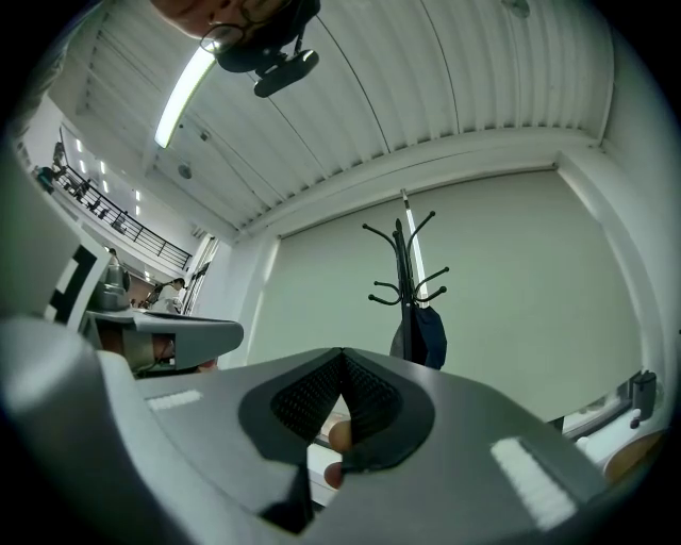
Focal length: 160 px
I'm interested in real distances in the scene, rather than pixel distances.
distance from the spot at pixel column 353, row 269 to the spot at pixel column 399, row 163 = 1.03 meters
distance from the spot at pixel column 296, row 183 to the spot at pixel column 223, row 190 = 1.06 meters
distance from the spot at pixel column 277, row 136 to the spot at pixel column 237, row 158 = 0.55 meters
